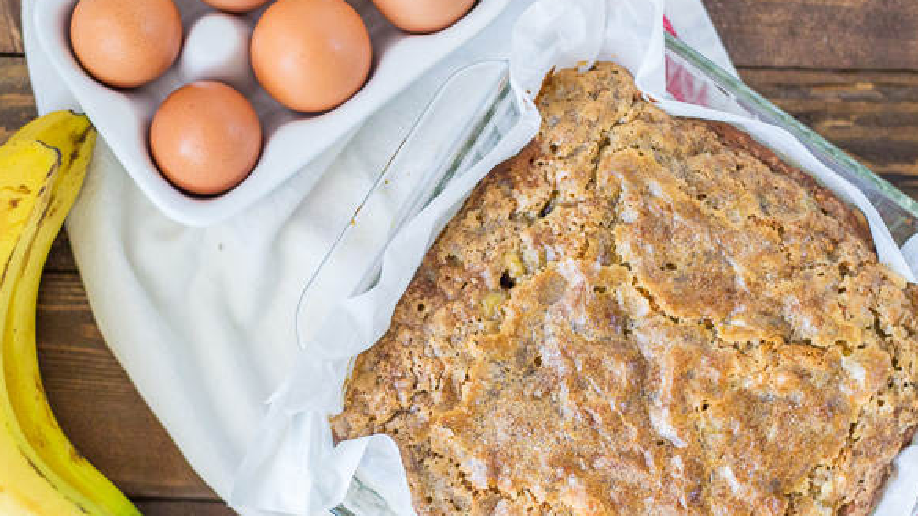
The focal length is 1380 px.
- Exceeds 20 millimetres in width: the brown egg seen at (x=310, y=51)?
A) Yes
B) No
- A
